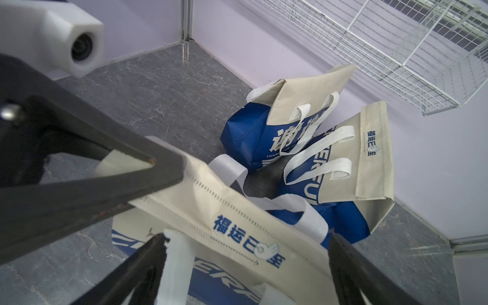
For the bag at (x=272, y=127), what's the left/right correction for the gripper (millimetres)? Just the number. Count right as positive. 43
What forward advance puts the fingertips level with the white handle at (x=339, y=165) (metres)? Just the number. 0.146
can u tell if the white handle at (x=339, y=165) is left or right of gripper right
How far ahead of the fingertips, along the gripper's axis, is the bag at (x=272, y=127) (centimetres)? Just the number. 20.9
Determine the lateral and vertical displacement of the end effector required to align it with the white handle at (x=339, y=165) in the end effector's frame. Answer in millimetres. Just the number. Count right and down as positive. (133, 42)
